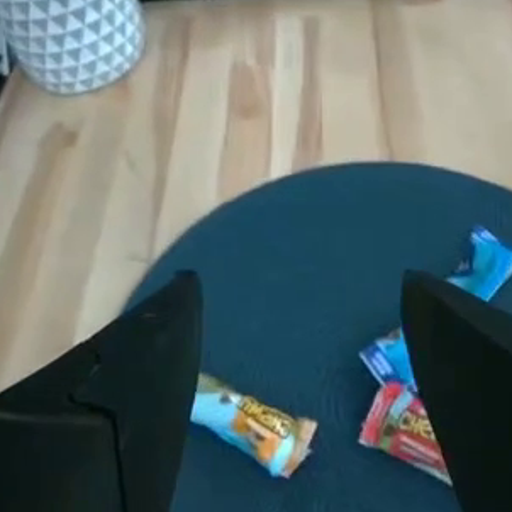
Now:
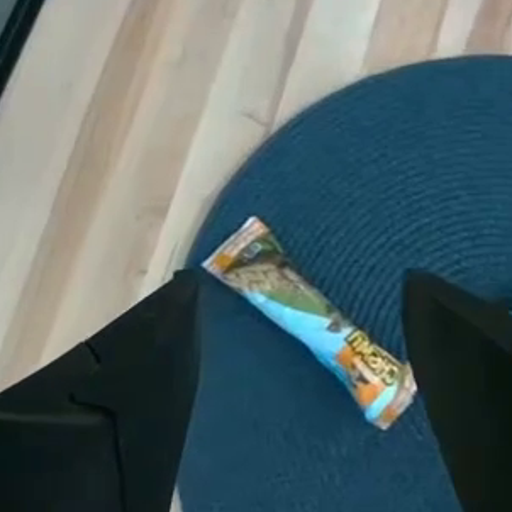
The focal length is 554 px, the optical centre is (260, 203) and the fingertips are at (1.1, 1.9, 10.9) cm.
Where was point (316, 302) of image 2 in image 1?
[205, 383]
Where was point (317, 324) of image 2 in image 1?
[210, 400]
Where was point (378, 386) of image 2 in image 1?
[274, 441]
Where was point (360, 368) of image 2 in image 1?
[254, 428]
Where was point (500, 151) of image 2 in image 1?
[335, 231]
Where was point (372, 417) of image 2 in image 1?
[277, 471]
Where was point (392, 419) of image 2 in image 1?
[294, 468]
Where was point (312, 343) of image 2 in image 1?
[207, 418]
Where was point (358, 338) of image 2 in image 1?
[247, 402]
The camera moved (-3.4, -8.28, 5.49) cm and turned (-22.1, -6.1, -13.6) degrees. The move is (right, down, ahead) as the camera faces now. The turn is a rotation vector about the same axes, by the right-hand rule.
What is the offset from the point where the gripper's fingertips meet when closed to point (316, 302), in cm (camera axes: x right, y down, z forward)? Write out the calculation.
In image 1: (205, 383)
Lens distortion: small
With the camera's turn undone = (205, 383) rotated by (22.1, 6.1, 13.6) degrees = (251, 155)
Shift in y = 155 - 302 = -147 px
Pixels from centre = 155 - 203 = -48 px
Depth = (focal length · move down - pixels from centre · move ahead) / shift = (554 · (-8.28) - (-48) · 5.49) / (-147) = (-4587.12 - (-263.52)) / (-147) = -4323.6 / (-147) = 29.4 cm
Right of the camera = (x - centre x) · depth / focal length = (316 - 260) · 29.4 / 554 = 3.0 cm
Down from the camera = (y - centre y) · depth / focal length = (302 - 203) · 29.4 / 554 = 5.3 cm
From the fingertips = (right, down, depth) - fingertips = (3.0, 5.3, 29.4) - (1.1, 1.9, 10.9) = (1.9, 3.4, 18.5) cm
Between the fingers? no
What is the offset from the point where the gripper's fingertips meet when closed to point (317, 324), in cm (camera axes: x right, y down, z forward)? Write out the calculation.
In image 1: (210, 400)
Lens distortion: small
With the camera's turn undone = (210, 400) rotated by (22.1, 6.1, 13.6) degrees = (253, 171)
Shift in y = 171 - 324 = -153 px
Pixels from centre = 171 - 203 = -32 px
Depth = (focal length · move down - pixels from centre · move ahead) / shift = (554 · (-8.28) - (-32) · 5.49) / (-153) = (-4587.12 - (-175.68)) / (-153) = -4411.44 / (-153) = 28.8 cm
Right of the camera = (x - centre x) · depth / focal length = (317 - 260) · 28.8 / 554 = 3.0 cm
Down from the camera = (y - centre y) · depth / focal length = (324 - 203) · 28.8 / 554 = 6.3 cm
From the fingertips = (right, down, depth) - fingertips = (3.0, 6.3, 28.8) - (1.1, 1.9, 10.9) = (1.9, 4.4, 17.9) cm
Between the fingers? no
